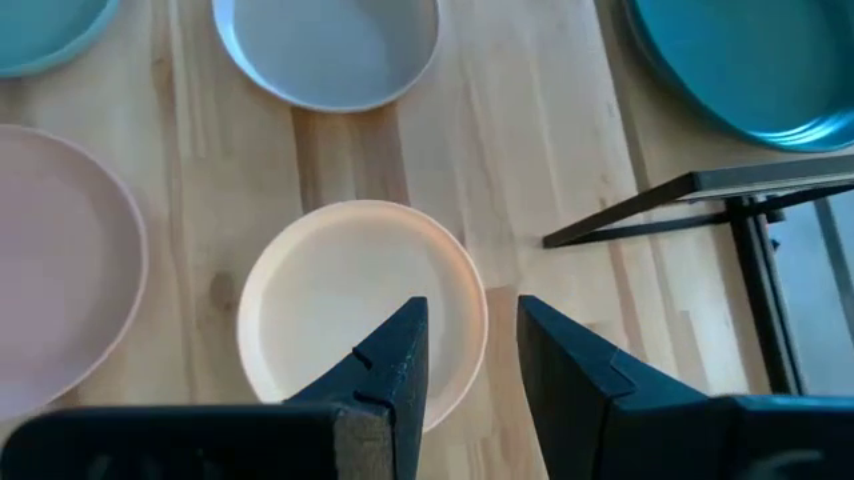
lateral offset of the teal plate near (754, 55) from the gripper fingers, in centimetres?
Right: 19.2 cm
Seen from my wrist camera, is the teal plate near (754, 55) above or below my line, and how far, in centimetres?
Up: 7.1 cm
